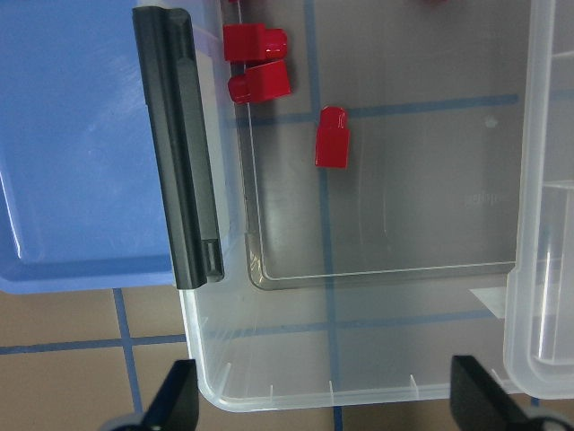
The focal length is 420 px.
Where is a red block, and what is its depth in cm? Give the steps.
Location: (334, 135)
Edges: (331, 167), (334, 107)
Span in pixels = sqrt((334 - 331)^2 + (167 - 107)^2) = 60 px
Actual span ≈ 6.0 cm
Depth = focal length * actual span / span in pixels = 420 * 6.0 / 60 = 42.0 cm
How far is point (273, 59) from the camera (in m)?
0.407
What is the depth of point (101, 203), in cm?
46.1
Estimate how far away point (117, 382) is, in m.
0.513
